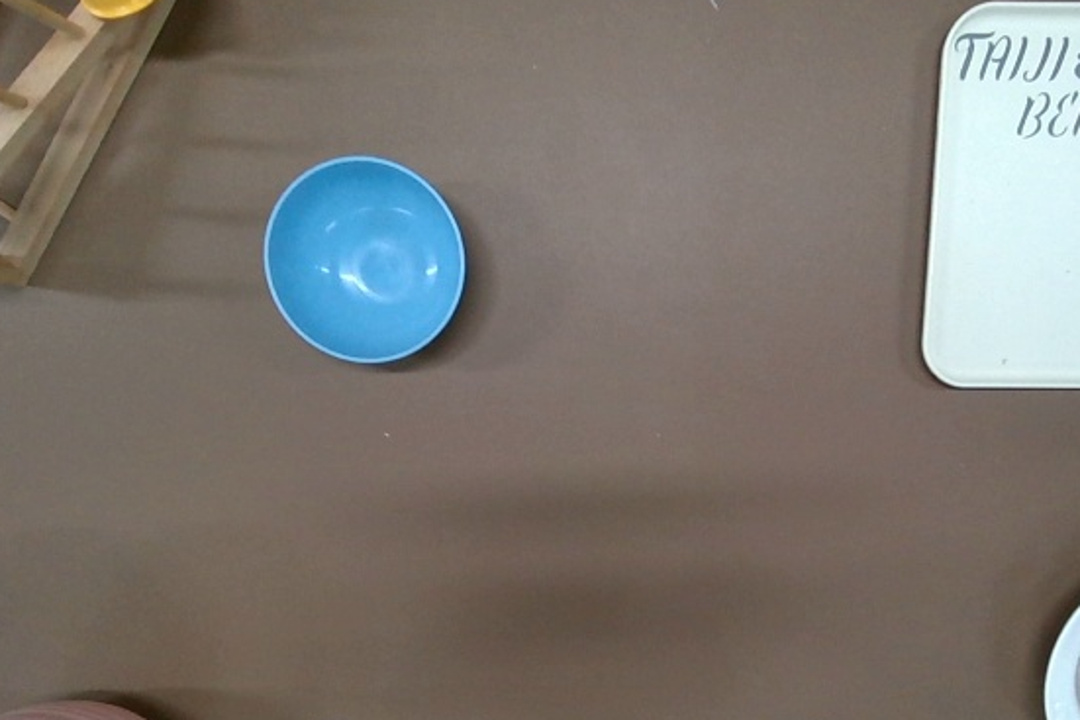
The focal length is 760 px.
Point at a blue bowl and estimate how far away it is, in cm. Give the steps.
Position in the image: (363, 240)
Edge pixels: (364, 157), (364, 361)
Apparent size = 361 − 157 = 204 px
Actual size ≈ 13.5 cm
Depth = focal length × actual size ÷ apparent size = 760 × 13.5 ÷ 204 = 50.3 cm
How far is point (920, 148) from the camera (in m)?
0.541
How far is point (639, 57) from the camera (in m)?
0.530
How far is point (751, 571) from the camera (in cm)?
59.5
